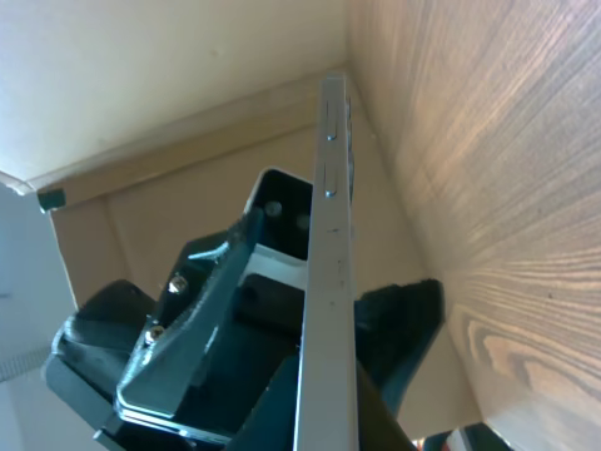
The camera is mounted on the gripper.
I need the actual distance from the spot at pixel (4, 313) to the spot at pixel (203, 31), not the on-screen one. Roughly is fine.
Answer:
2371 millimeters
Work out how far the spot at pixel (137, 402) is from the camera's viewpoint. Roughly is fine.
Answer:
134 millimeters
Which is farther out, the spot at pixel (572, 376) or the spot at pixel (4, 313)?
Answer:
the spot at pixel (4, 313)
